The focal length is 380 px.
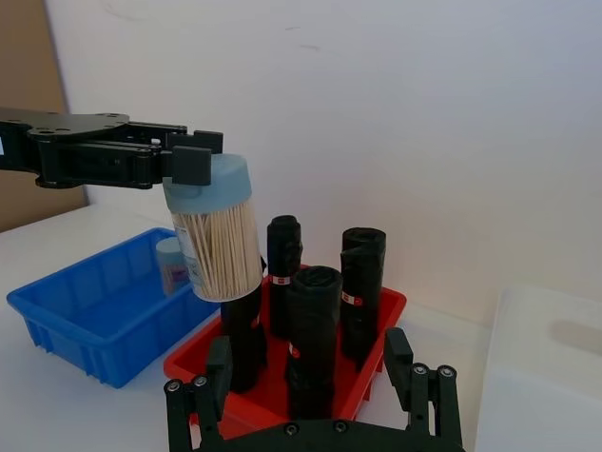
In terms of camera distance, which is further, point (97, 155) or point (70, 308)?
point (70, 308)

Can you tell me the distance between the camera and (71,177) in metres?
0.171

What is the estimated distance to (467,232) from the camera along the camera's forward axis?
19.49 inches

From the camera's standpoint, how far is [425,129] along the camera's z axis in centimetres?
47.5

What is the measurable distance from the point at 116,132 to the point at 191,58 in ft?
1.558

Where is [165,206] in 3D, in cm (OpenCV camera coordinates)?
(-28.4, -4.0, 77.9)

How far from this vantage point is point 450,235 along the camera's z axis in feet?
1.665

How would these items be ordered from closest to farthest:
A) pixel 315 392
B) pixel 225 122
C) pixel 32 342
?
pixel 315 392 → pixel 32 342 → pixel 225 122

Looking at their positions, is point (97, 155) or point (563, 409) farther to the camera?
point (563, 409)

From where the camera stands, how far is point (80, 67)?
754 mm

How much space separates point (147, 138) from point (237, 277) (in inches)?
4.11

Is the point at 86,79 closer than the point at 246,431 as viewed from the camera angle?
No

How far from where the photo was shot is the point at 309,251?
63.7 centimetres

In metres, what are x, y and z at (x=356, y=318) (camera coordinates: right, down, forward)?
(0.062, 0.104, 0.422)

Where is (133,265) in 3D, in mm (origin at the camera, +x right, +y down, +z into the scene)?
(-262, 61, 582)

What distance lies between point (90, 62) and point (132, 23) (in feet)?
0.500

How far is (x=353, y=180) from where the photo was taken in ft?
1.801

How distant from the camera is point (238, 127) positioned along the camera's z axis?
618 mm

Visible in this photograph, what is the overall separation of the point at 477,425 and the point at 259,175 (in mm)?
458

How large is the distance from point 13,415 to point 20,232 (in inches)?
19.79

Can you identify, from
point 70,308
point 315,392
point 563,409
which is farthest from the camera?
point 70,308

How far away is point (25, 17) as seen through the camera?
27.97 inches

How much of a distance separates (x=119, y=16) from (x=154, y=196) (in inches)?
13.19
